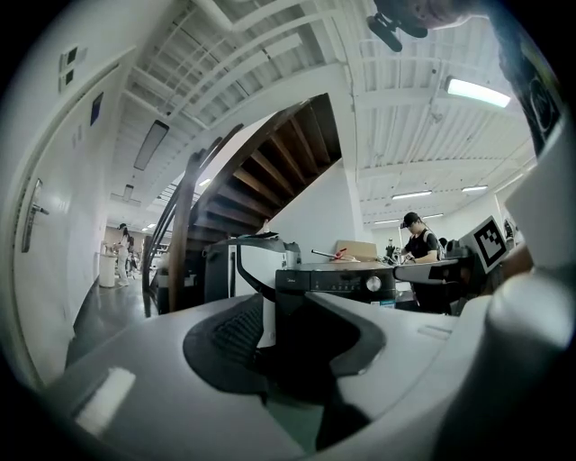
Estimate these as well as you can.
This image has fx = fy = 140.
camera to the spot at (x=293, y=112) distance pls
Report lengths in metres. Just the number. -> 1.14
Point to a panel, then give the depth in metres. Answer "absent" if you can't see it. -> (x=337, y=281), 0.58 m
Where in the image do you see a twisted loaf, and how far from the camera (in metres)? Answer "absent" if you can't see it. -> absent
